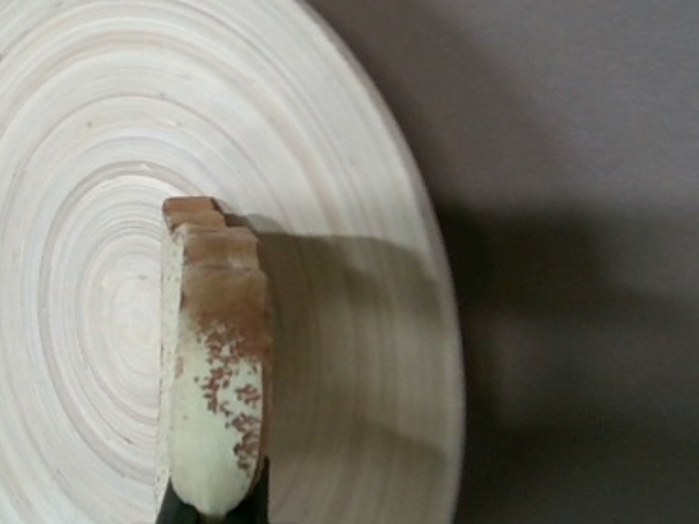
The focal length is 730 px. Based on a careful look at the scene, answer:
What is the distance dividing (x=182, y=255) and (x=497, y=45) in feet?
0.38

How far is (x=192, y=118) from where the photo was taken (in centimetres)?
25.4

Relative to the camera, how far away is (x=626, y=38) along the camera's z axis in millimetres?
200

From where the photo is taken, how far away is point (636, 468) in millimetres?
212

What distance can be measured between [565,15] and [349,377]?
12.1cm

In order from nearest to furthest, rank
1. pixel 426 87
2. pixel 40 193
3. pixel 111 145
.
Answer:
pixel 426 87 < pixel 111 145 < pixel 40 193

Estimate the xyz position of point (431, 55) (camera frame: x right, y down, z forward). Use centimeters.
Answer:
(2.6, -6.5, 22.9)

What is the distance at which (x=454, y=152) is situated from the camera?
0.751 feet

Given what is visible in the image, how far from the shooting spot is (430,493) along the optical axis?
20.5cm

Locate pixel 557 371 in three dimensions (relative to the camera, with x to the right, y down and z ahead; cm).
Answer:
(6.0, 3.2, 22.0)

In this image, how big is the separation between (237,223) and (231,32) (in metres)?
0.06

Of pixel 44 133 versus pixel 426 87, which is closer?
pixel 426 87

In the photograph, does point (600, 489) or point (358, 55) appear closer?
point (600, 489)

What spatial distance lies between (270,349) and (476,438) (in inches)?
4.73

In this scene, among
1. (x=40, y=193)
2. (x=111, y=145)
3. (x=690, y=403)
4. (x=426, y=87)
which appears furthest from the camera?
(x=40, y=193)

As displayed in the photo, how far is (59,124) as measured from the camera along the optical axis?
29.1cm

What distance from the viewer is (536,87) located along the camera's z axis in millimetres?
214

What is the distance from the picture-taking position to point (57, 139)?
294 millimetres

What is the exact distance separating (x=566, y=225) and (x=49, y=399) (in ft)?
0.78

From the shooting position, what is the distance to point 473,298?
0.758ft

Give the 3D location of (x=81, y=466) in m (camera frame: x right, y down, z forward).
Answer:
(-0.119, 0.091, 0.314)

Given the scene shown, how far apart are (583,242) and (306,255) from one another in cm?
8.1
